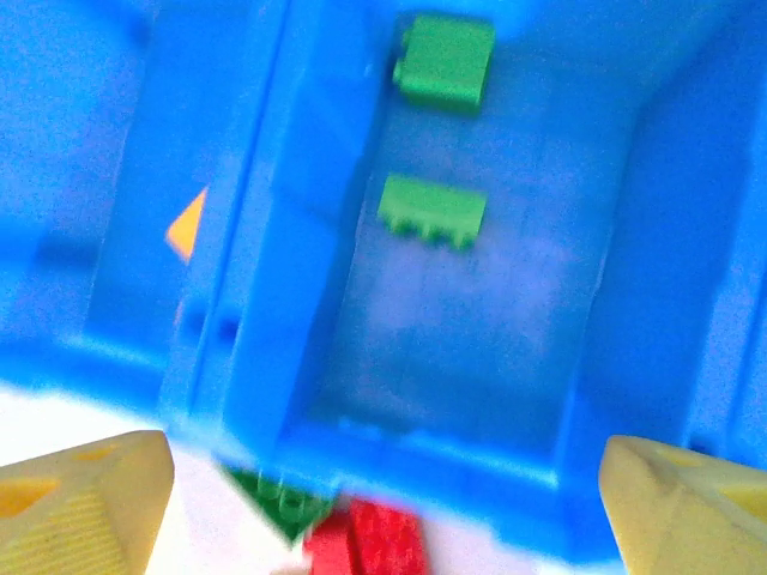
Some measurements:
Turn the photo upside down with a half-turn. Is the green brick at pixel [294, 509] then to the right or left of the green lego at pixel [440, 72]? Right
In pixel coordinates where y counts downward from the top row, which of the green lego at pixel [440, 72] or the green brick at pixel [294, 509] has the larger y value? The green brick
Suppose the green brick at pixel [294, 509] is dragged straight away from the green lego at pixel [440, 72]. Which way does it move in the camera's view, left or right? Left
